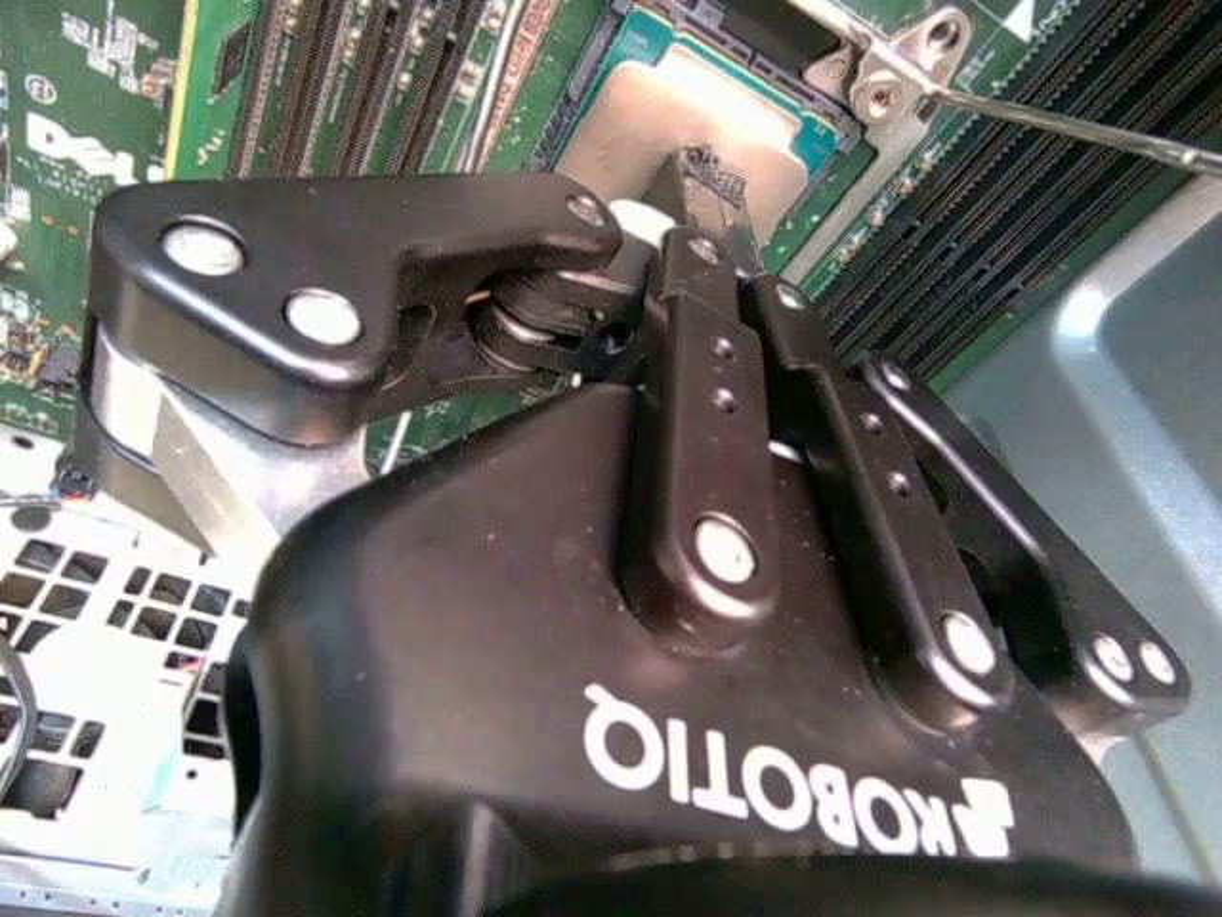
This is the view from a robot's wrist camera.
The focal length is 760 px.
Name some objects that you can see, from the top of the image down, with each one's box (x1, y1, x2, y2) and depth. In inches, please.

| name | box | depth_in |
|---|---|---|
| black memory slot | [401, 0, 485, 174] | 5.8 |
| metal lever | [790, 0, 1222, 178] | 3.8 |
| black memory slot | [332, 0, 414, 174] | 5.2 |
| black memory slot | [386, 0, 470, 174] | 5.2 |
| black memory slot | [283, 0, 355, 174] | 5.2 |
| green circuit board | [0, 0, 1079, 458] | 5.5 |
| black memory slot | [265, 0, 334, 176] | 5.5 |
| black memory slot | [227, 0, 286, 176] | 5.2 |
| black memory slot | [327, 0, 395, 176] | 5.4 |
| black memory slot | [527, 0, 632, 172] | 5.2 |
| black memory slot | [817, 2, 1222, 373] | 6.0 |
| perforated metal panel | [0, 428, 254, 917] | 9.5 |

